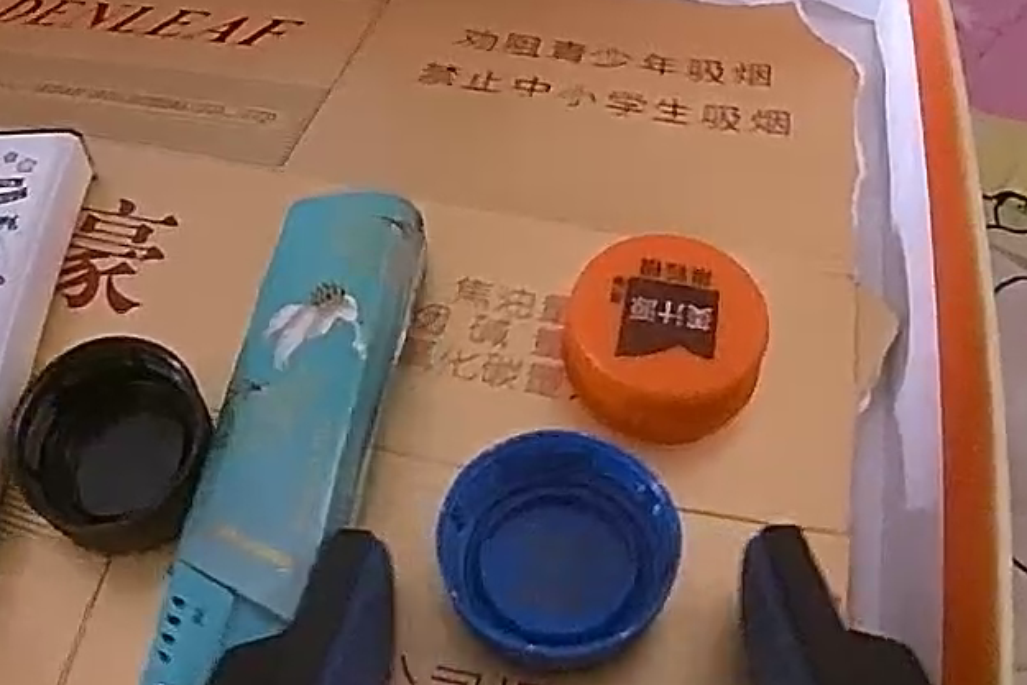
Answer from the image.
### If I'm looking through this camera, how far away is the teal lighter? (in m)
Its depth is about 0.146 metres.

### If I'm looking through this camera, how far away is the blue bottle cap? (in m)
Its depth is about 0.129 metres.

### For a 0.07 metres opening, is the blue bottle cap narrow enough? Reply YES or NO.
YES

